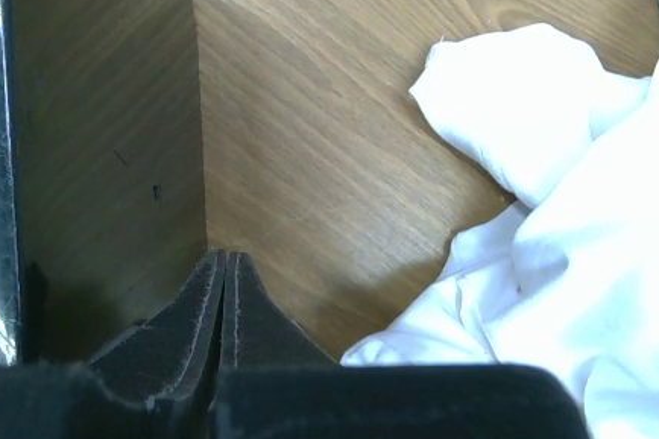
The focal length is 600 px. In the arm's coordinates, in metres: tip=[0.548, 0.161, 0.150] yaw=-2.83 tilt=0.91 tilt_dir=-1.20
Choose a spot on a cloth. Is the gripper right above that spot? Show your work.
Cloth: at (597, 283)
Going straight down, the gripper lands at: (262, 239)
Error right in the picture ~ 0.116 m
Error up in the picture ~ -0.012 m
Picture right, in the arm's axes = (cos(yaw), sin(yaw)) = (cos(-2.83), sin(-2.83)) = (-0.952, -0.307)
Picture up, in the arm's axes = (-sin(yaw), cos(yaw)) = (0.307, -0.952)
Move = error right * picture right + error up * picture up = 0.116 * (-0.952, -0.307) + (-0.012) * (0.307, -0.952) = (-0.114, -0.024) m
New position = tip + move = (0.548, 0.161) + (-0.114, -0.024) = (0.434, 0.137) m
Length of the move = sqrt((-0.114)**2 + (-0.024)**2) = 0.116 m
Lined up (within 0.02 m)? 0.116 >= 0.02, so no
